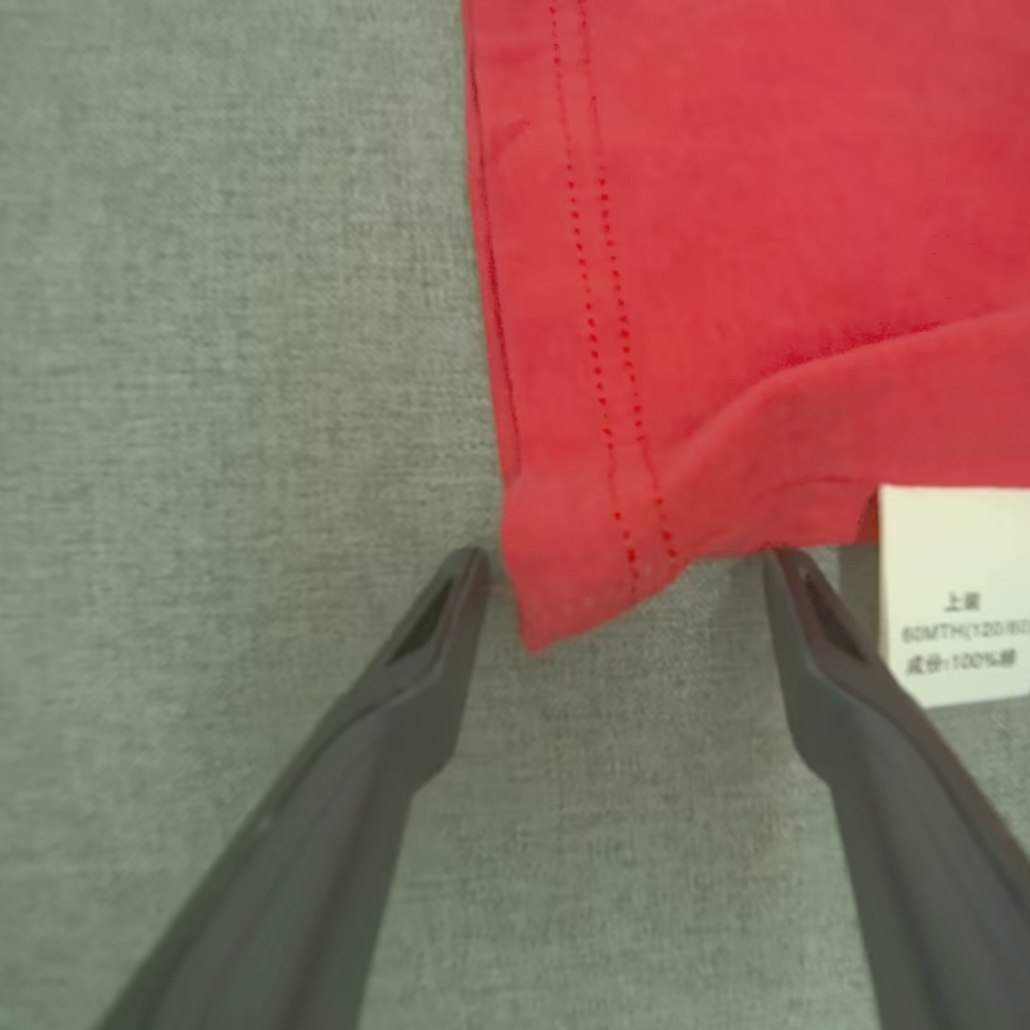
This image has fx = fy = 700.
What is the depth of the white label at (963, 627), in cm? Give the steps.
Actual size ≈ 3.1 cm
Endpoints: (963, 488), (963, 703)
Size in the image = 703 - 488 = 215 px
Depth = focal length × actual size / size in the image = 700 × 3.1 / 215 = 10.1 cm
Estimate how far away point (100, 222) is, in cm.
9.7
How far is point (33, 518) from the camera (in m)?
0.09
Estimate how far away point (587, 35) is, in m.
0.11
